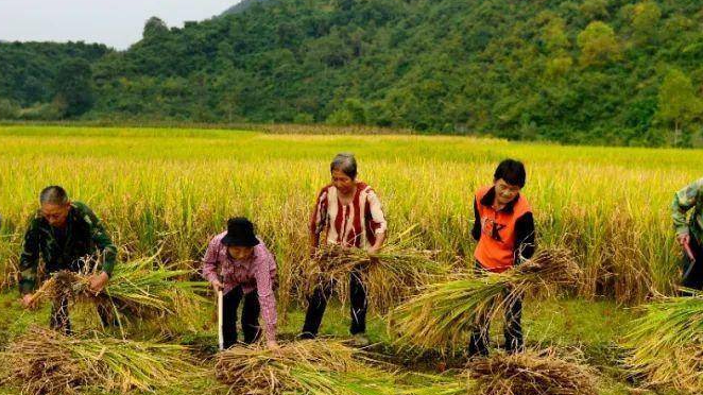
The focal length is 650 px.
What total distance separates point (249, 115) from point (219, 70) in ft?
39.5

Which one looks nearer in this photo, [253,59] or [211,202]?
[211,202]

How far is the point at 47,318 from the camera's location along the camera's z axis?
16.0 feet

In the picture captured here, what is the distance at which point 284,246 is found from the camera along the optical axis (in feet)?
18.1

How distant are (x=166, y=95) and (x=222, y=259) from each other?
67.0 meters

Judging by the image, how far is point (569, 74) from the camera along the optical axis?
38677mm

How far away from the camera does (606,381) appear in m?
3.89

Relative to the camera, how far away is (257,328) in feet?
13.5

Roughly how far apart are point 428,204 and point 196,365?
2.78 m

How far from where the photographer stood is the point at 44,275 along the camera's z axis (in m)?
4.14

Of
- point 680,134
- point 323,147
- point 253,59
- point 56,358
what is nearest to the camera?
point 56,358

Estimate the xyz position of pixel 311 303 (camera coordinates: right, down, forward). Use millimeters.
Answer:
(-265, 700, 4262)

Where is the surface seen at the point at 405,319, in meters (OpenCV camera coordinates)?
(0.33, 0.75, 3.99)

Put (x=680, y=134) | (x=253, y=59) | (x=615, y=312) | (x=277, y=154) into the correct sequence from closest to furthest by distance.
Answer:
1. (x=615, y=312)
2. (x=277, y=154)
3. (x=680, y=134)
4. (x=253, y=59)

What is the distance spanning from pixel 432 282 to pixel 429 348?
483 mm

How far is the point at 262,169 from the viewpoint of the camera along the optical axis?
30.6 ft

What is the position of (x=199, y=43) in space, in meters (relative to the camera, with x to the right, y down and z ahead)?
(-18.35, -18.46, 78.85)

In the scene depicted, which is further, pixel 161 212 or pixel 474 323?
pixel 161 212

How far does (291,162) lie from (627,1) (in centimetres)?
3816

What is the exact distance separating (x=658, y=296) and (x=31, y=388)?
4.11 meters

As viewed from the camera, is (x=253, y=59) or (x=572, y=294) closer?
(x=572, y=294)

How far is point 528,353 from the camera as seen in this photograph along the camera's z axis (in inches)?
124

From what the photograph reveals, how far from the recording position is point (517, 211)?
12.2 feet
